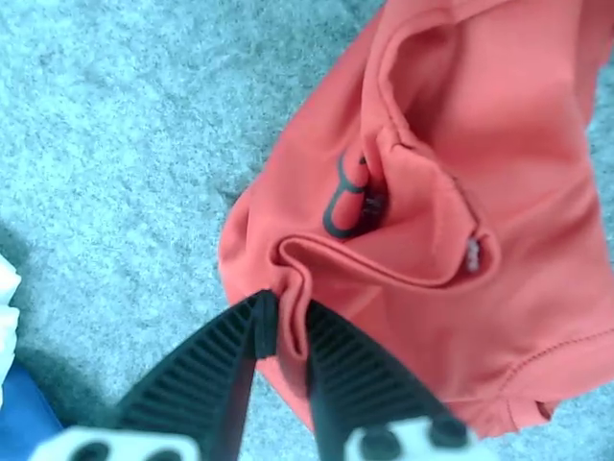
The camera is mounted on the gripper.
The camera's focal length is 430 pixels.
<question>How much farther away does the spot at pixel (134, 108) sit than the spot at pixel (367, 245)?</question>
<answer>1.0 inches</answer>
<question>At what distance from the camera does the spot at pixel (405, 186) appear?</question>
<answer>5.8 inches</answer>
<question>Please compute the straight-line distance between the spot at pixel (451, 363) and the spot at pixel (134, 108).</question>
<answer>6.6 inches</answer>
